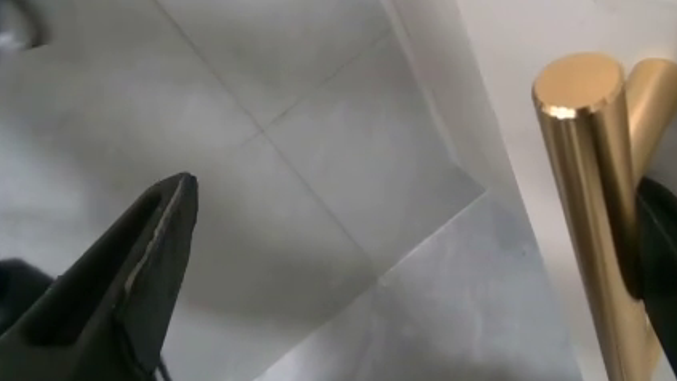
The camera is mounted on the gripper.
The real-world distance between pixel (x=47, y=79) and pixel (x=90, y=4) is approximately 97 mm.
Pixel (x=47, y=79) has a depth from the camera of 567 mm.
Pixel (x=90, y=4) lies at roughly 534 mm from the camera.
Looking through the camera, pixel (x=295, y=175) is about 736 mm away.
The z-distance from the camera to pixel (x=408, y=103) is 729 mm.
